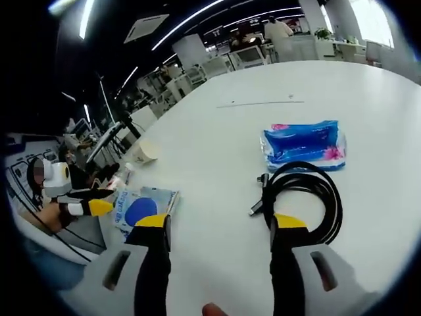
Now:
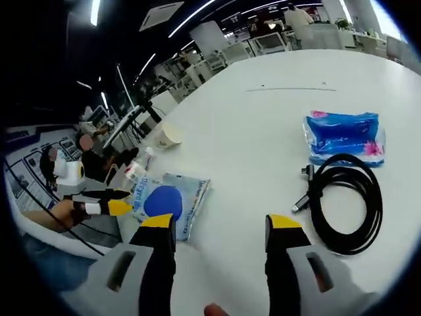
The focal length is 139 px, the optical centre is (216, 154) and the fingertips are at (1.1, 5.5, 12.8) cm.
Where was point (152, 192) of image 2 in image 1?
[132, 204]
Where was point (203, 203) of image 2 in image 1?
[174, 211]
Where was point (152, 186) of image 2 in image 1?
[131, 199]
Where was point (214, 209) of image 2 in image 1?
[184, 215]
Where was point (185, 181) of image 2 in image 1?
[160, 193]
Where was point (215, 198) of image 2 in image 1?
[184, 206]
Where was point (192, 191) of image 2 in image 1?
[165, 201]
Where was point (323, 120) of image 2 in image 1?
[280, 133]
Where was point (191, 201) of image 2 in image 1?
[164, 209]
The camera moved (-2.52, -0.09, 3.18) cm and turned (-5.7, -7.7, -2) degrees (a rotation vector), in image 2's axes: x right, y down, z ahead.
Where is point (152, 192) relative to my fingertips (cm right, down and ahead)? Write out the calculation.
In image 1: (132, 204)
Lens distortion: too large to triangulate
Depth ≈ 27.3 cm
Right of the camera ≈ -14.0 cm
Down from the camera ≈ 8.4 cm
From the fingertips = (right, down, depth) - fingertips = (-14.0, 8.4, 27.3) - (1.1, 5.5, 12.8) = (-15.1, 2.9, 14.5) cm
Is that point where the fingertips would close? no
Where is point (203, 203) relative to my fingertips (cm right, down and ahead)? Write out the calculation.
In image 1: (174, 211)
Lens distortion: too large to triangulate
Depth ≈ 20.8 cm
Right of the camera ≈ -2.1 cm
Down from the camera ≈ 7.8 cm
From the fingertips = (right, down, depth) - fingertips = (-2.1, 7.8, 20.8) - (1.1, 5.5, 12.8) = (-3.2, 2.3, 8.0) cm
Is that point where the fingertips would close? no
